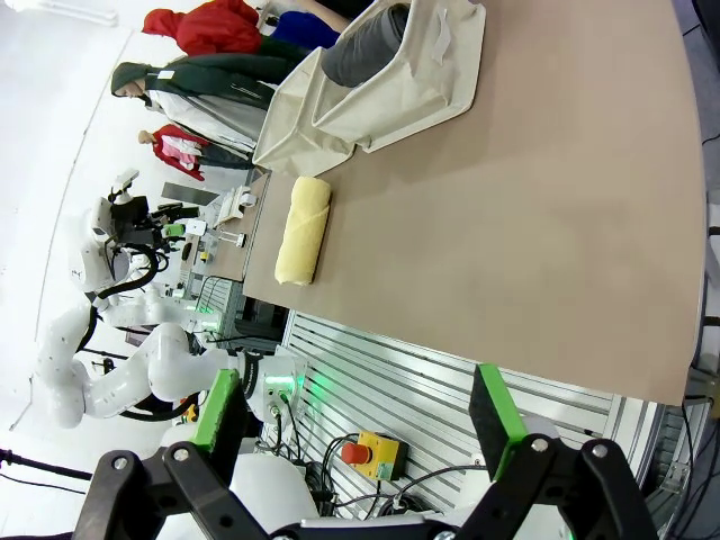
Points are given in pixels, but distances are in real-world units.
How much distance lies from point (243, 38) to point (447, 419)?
2385 mm

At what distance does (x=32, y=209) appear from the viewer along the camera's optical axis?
3499 mm

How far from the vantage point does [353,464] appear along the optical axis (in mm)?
644

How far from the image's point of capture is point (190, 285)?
3481 mm

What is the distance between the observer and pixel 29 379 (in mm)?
3456

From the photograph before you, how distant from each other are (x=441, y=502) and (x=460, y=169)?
0.49 m

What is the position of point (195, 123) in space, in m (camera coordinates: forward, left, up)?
(1.919, 0.865, 0.809)

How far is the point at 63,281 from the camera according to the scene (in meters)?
3.72

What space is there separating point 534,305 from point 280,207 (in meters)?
0.86

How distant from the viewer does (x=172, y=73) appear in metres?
1.75

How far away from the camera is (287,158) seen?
0.87 meters

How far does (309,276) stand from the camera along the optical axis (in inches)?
31.34

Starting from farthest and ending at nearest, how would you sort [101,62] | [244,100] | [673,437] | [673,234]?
1. [101,62]
2. [244,100]
3. [673,437]
4. [673,234]

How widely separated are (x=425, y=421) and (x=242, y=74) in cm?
186.3

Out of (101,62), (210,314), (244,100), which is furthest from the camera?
(101,62)

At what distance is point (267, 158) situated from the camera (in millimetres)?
881

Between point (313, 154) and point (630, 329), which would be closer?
point (630, 329)

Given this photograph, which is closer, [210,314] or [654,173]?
[654,173]

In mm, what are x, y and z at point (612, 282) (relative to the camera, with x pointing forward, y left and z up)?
(306, -216, -4)

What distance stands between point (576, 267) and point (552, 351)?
0.08 meters

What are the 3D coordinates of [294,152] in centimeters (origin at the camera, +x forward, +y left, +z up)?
(83.0, 14.0, 26.5)

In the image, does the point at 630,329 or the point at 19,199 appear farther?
the point at 19,199

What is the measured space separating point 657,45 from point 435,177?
0.34 metres
